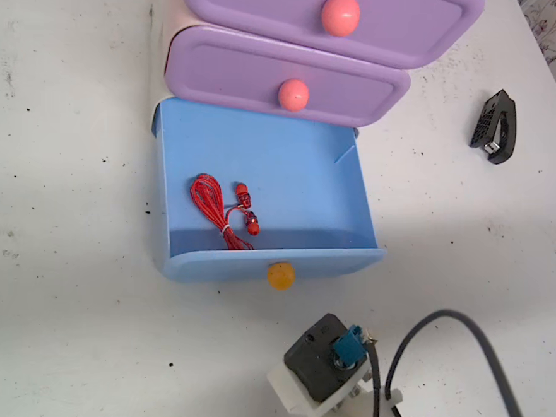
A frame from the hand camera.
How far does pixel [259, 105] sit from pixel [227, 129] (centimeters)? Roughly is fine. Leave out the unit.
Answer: 9
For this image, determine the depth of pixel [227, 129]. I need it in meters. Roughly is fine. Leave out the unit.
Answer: 0.44
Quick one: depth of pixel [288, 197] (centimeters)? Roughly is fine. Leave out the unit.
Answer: 44
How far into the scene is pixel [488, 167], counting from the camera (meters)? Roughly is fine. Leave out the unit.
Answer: 0.60
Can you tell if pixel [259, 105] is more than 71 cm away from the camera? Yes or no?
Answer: No.
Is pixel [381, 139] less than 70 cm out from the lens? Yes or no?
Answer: Yes.
